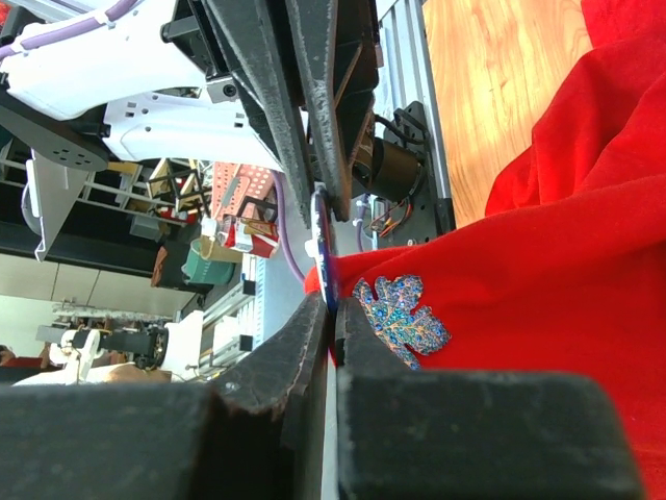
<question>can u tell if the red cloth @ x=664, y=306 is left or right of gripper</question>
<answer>right</answer>
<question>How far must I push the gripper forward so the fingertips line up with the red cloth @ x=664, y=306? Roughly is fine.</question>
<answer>2 inches</answer>
